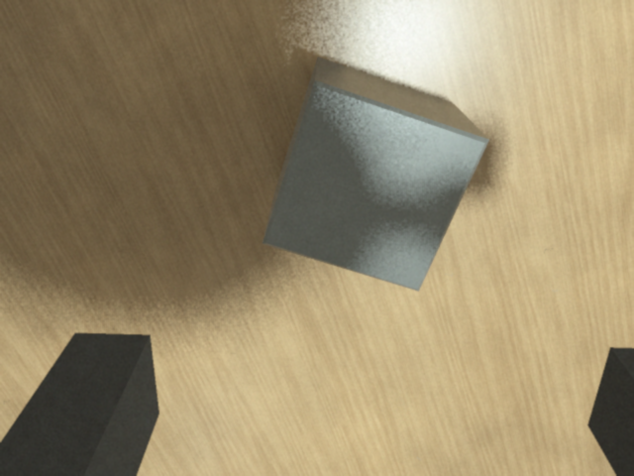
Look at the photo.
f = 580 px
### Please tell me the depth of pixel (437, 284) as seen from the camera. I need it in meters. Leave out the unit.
0.215

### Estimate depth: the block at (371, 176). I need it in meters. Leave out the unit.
0.150

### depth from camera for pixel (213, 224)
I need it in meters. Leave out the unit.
0.207

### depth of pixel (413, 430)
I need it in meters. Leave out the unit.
0.245

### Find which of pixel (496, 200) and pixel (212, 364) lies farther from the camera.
pixel (212, 364)

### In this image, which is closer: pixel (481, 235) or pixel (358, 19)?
pixel (358, 19)

